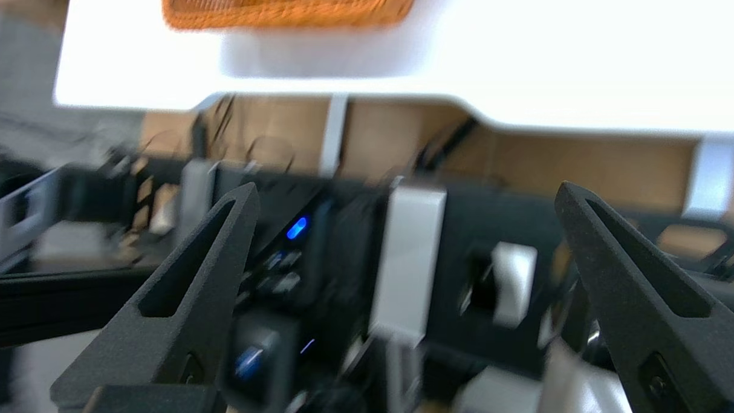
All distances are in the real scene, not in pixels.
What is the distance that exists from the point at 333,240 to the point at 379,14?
0.20 m

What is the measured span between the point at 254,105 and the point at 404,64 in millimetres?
345

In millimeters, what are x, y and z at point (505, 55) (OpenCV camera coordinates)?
(116, -126, 325)

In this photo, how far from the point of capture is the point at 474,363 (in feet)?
0.98

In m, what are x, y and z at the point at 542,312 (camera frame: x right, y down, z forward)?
(0.128, 0.077, 0.281)

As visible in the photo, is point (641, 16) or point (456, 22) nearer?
point (641, 16)

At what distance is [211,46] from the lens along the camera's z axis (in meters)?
0.51

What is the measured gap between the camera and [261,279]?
40.6 cm

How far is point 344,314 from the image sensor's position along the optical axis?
35.8cm

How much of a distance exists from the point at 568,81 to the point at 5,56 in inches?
112.75

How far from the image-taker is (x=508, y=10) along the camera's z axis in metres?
0.33

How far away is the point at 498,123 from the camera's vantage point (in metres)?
0.32

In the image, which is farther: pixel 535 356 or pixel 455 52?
pixel 455 52

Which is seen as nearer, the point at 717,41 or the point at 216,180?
the point at 717,41

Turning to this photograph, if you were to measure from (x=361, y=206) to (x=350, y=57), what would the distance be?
15.9 cm

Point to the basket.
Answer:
[285, 8]

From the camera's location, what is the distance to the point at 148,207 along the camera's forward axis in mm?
531

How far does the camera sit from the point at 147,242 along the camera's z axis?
52.5cm
